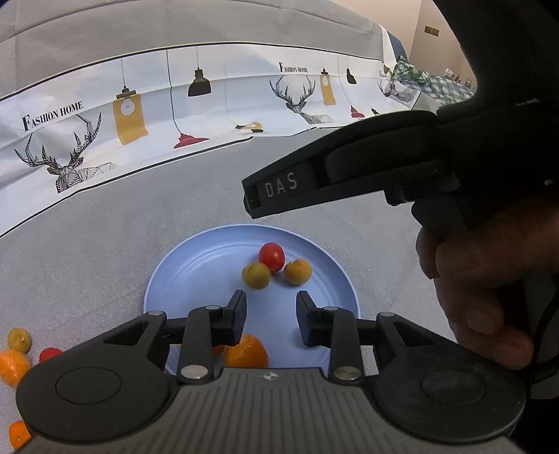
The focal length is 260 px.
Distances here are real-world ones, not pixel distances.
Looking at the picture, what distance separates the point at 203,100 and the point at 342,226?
0.425 metres

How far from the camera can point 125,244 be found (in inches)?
10.98

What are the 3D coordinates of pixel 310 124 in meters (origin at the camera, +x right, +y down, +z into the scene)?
(0.103, -0.298, 0.661)

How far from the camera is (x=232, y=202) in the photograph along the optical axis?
0.365 m

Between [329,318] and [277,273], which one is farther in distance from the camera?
[277,273]

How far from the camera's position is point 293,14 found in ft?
1.834

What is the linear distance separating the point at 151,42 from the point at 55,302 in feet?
1.623

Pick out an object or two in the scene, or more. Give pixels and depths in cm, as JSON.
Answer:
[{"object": "plate", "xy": [168, 279], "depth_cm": 24.0}]

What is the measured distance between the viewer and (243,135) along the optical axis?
520mm

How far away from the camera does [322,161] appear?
0.077m

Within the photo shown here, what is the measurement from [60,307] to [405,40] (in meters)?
2.166

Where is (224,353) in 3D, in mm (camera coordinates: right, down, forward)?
(-37, 92, 184)

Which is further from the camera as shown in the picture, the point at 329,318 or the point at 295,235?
the point at 295,235

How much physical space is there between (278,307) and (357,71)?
0.989m

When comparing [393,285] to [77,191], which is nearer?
[393,285]

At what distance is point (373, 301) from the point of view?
0.262 metres

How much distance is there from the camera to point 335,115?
76.9 cm

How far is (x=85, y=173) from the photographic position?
362 mm
